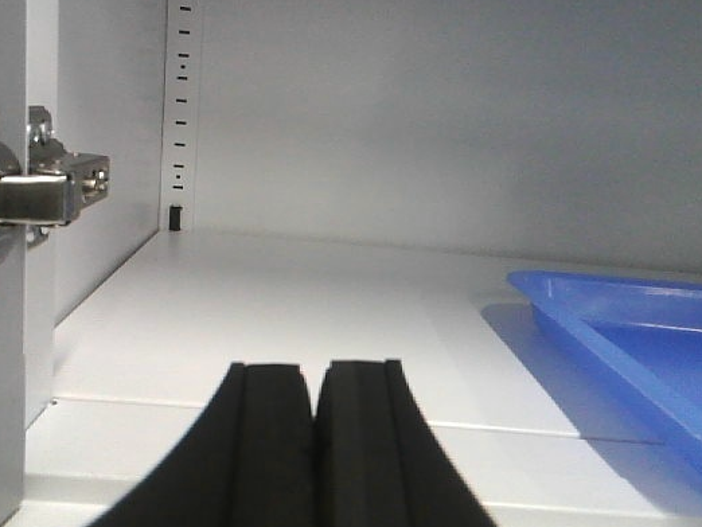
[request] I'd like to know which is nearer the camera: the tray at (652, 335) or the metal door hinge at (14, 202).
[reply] The metal door hinge.
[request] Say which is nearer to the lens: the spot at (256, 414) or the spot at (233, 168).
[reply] The spot at (256, 414).
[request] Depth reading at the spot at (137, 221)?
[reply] About 0.512m.
